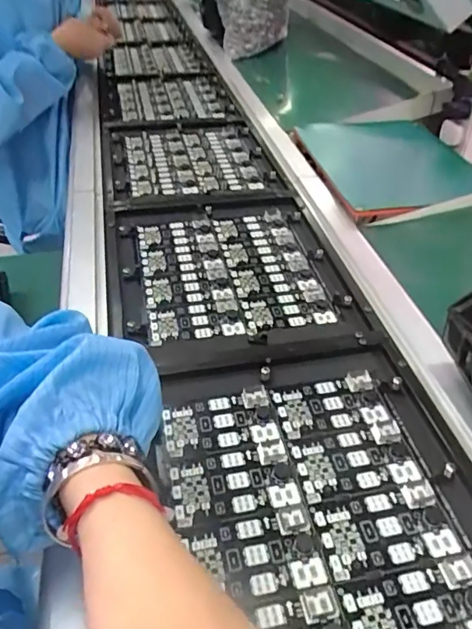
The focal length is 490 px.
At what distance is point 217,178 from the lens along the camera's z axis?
0.773m

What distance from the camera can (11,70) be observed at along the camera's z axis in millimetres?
860

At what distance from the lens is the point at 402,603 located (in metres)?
0.320

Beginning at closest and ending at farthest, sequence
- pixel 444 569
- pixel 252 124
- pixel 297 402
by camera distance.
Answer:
pixel 444 569 → pixel 297 402 → pixel 252 124

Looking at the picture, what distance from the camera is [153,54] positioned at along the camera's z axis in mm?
1356

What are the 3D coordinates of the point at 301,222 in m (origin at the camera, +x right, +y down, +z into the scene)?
(0.091, -0.127, 0.679)

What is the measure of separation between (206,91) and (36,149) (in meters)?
0.392

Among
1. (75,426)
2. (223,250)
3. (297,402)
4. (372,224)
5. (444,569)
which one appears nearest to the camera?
(75,426)

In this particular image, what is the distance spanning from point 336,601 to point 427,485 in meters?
0.118

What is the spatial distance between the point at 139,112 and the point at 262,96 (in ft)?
0.937

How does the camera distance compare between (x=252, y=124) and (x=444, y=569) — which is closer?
(x=444, y=569)

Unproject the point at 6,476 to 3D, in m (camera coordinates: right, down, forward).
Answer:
(-0.117, 0.083, 0.252)

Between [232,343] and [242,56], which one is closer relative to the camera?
[232,343]

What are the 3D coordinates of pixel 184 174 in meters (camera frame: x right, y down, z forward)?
(-0.082, -0.221, 0.777)

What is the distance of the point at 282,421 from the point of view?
425 millimetres

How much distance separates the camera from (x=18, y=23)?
2.946 feet

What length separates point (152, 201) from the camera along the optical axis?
0.703 metres

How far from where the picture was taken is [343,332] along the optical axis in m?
0.511

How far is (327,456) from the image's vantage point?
0.401 m

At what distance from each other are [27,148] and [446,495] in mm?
1003

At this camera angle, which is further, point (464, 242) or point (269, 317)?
point (464, 242)

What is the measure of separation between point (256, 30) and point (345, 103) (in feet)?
0.967

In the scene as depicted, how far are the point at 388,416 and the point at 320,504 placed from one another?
0.108m
